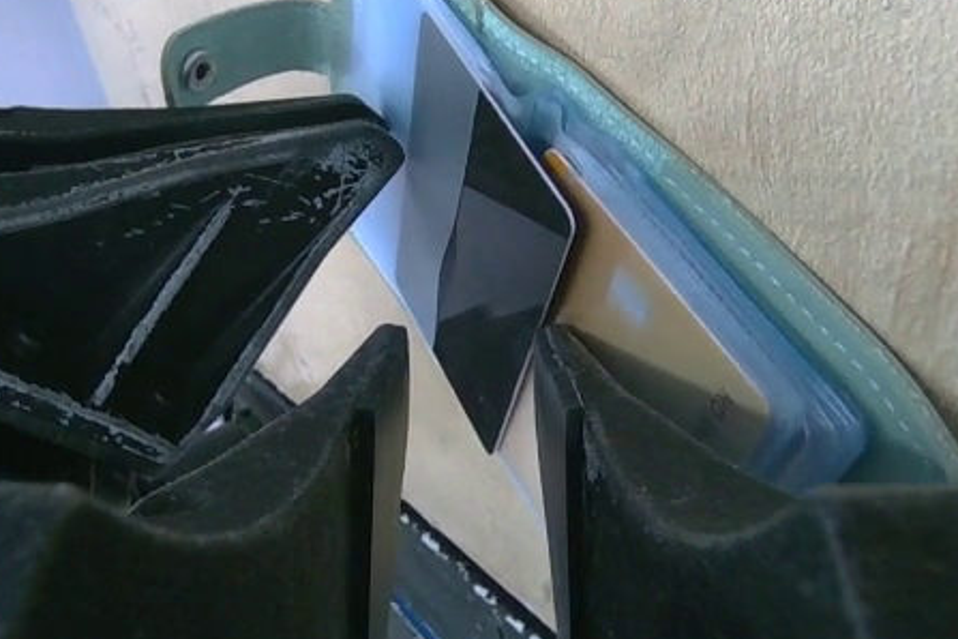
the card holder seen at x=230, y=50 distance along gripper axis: 0.078 meters
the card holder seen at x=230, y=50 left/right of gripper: left
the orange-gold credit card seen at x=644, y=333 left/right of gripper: right
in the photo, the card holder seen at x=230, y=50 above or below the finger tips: above
